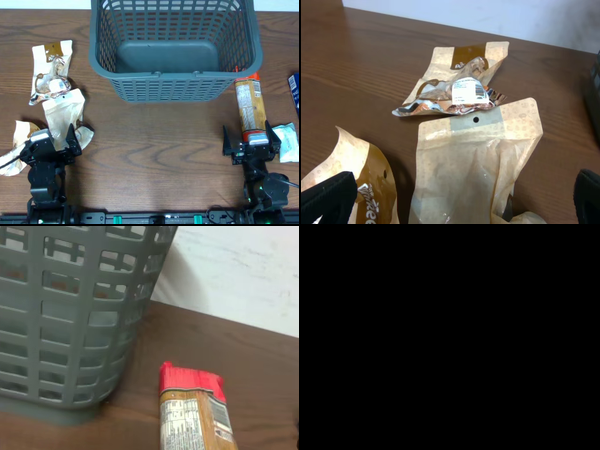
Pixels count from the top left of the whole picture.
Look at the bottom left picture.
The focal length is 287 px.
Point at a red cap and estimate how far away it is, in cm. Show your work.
Location: (191, 379)
Edges: (159, 377), (221, 386)
Size in the image = sqrt((221 - 159)^2 + (386 - 377)^2) = 63 px
True size ≈ 8.1 cm
Distance from the camera = focal length * true size / size in the image = 287 * 8.1 / 63 = 36.9 cm
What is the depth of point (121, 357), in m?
0.267
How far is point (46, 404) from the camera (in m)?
0.271
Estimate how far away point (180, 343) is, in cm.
49.8
